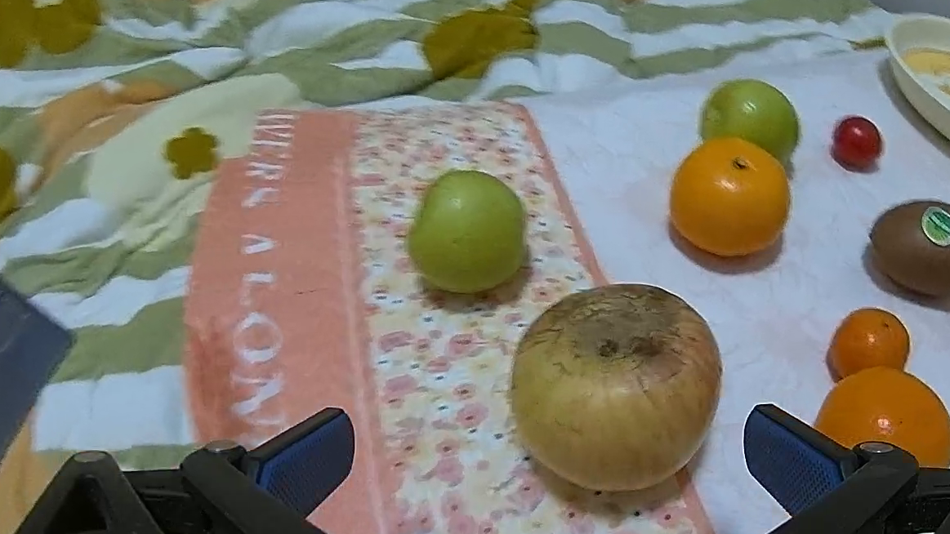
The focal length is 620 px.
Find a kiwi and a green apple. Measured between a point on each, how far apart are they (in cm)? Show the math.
Kiwi: pixel (924, 241), depth ≈ 25.2 cm
Green apple: pixel (466, 233), depth ≈ 24.6 cm
Gap across the image ≈ 21.1 cm
Depth gap = 25.2 - 24.6 = 0.6 cm
Distance = sqrt(gap across the image^2 + depth gap^2) = sqrt(21.1^2 + 0.6^2) = 21.1 cm
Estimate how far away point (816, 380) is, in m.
0.247
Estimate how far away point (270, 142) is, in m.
0.351
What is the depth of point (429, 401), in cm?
24.0
